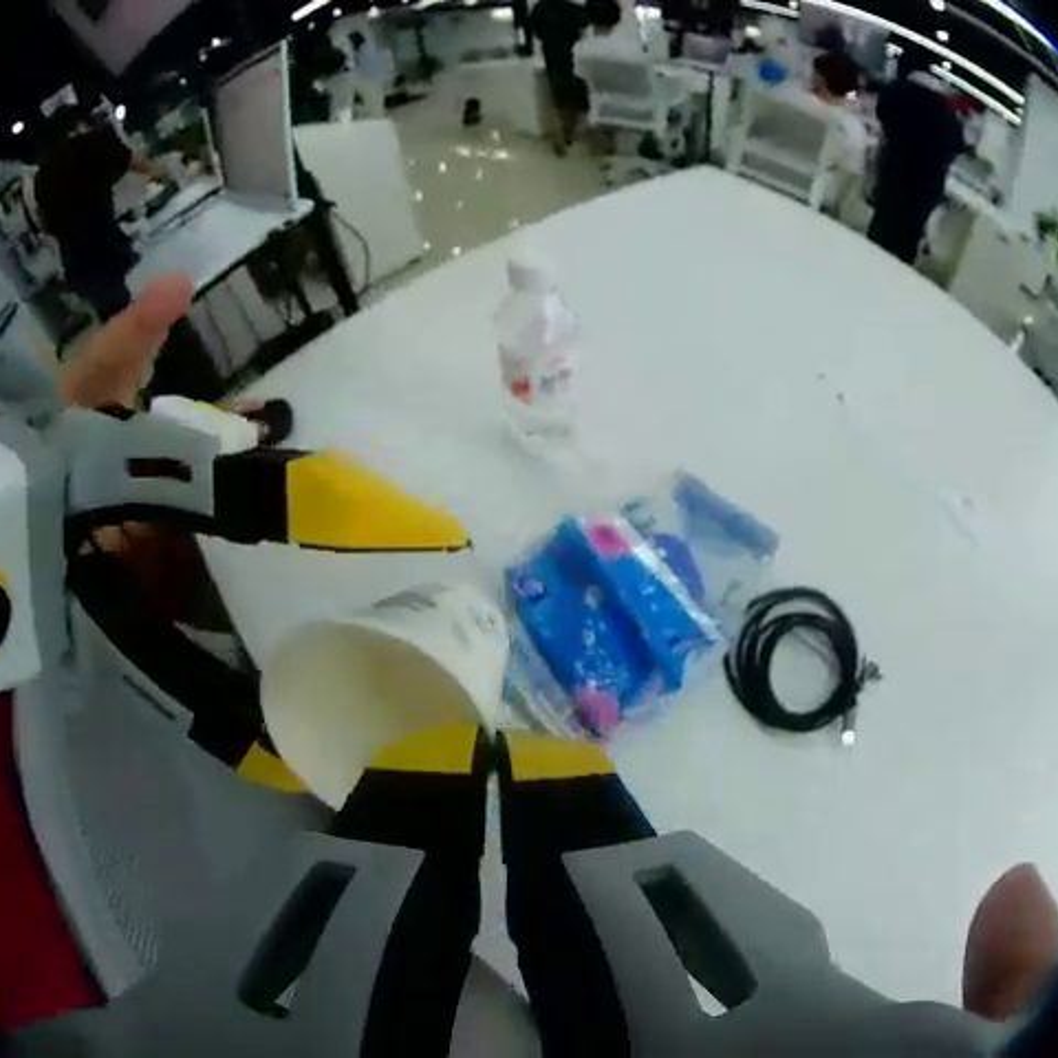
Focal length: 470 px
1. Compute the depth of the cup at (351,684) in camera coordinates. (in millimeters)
Roughly 118 millimeters.
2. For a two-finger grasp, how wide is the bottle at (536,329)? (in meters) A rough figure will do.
Roughly 0.05 meters.
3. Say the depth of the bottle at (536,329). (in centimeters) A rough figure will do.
Roughly 29 centimeters.
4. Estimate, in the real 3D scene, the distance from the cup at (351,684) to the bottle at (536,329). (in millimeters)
Roughly 257 millimeters.
